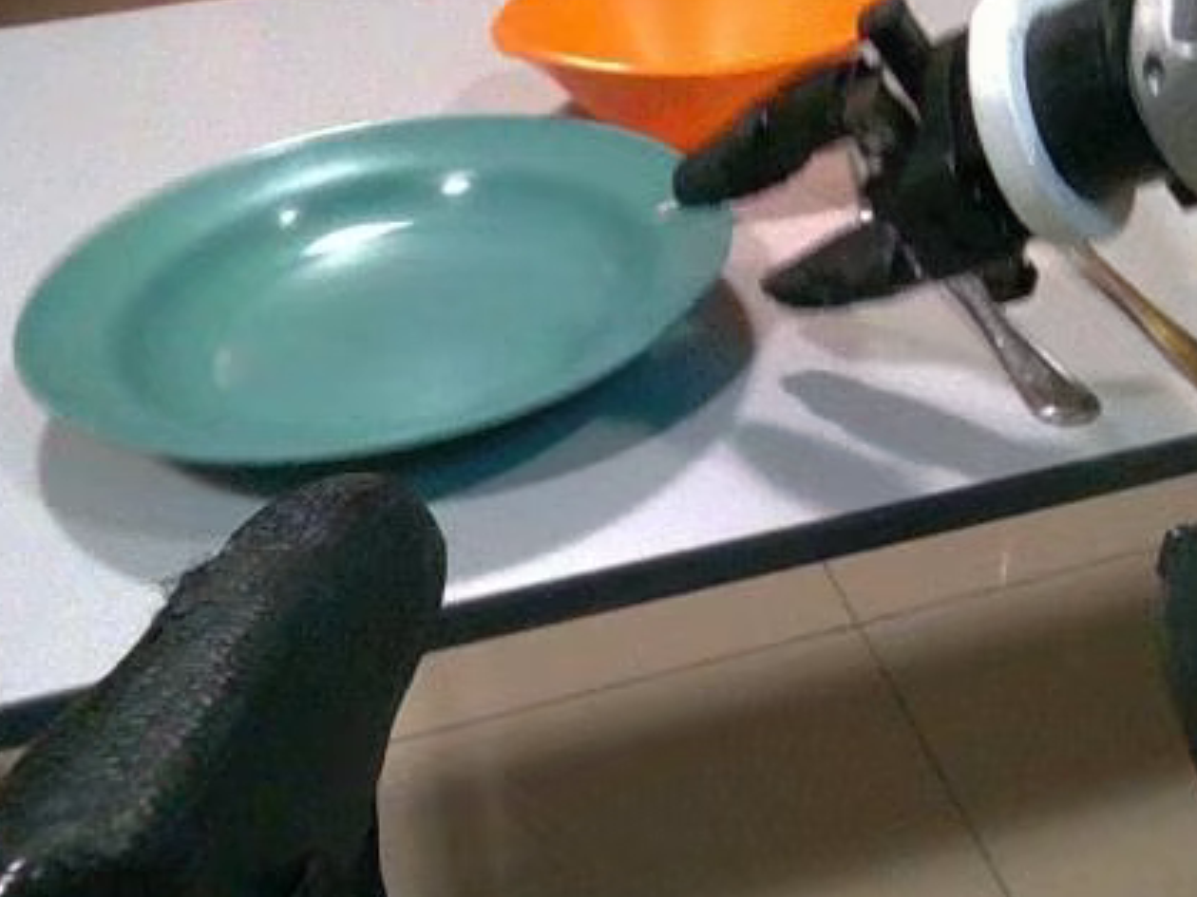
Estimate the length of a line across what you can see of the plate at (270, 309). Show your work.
Actual size ≈ 22.2 cm
Edge pixels: (15, 360), (728, 218)
Apparent size = √((728 - 15)² + (360 - 218)²) = 727 px
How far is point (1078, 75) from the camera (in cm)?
24.7
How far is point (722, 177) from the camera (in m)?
0.323
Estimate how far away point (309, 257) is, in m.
0.431
